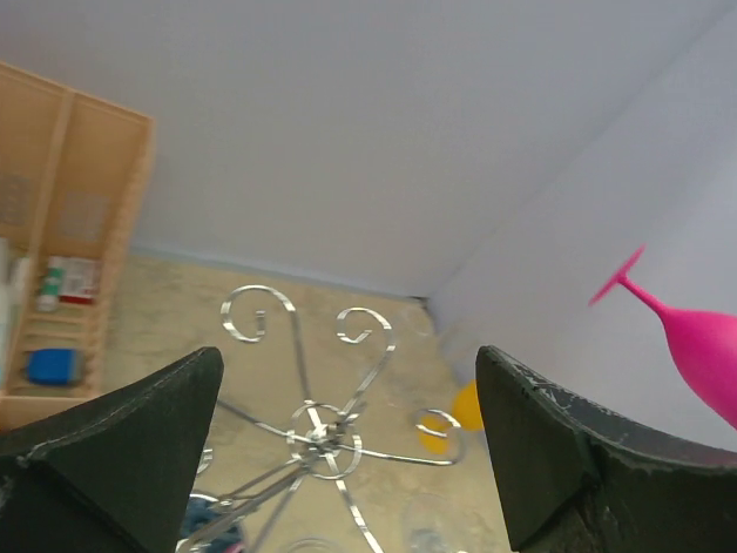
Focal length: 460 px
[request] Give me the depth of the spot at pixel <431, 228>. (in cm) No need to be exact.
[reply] 96 cm
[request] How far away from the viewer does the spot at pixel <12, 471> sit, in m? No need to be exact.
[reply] 0.06 m
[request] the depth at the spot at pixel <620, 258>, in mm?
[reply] 816 mm
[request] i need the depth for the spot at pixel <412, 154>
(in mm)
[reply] 787 mm
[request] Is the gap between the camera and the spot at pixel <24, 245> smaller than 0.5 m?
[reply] no
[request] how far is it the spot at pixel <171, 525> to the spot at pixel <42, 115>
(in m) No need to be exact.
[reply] 0.53 m
